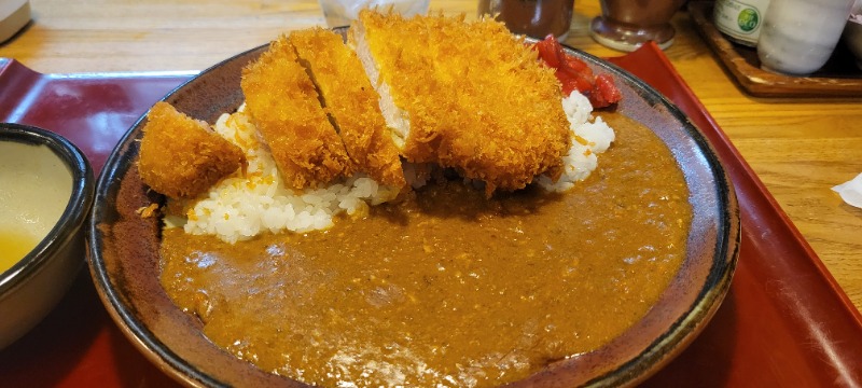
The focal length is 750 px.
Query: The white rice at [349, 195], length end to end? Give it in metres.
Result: At full length, the white rice at [349, 195] measures close to 0.171 metres.
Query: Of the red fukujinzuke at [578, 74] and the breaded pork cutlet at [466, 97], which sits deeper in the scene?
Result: Measured from the camera, the farther of the red fukujinzuke at [578, 74] and the breaded pork cutlet at [466, 97] is the red fukujinzuke.
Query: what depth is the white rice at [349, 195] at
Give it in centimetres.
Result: The white rice at [349, 195] has a depth from the camera of 28.3 centimetres.
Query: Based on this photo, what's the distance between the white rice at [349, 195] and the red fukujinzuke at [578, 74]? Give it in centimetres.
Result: Going straight from the white rice at [349, 195] to the red fukujinzuke at [578, 74] covers 12.2 centimetres.
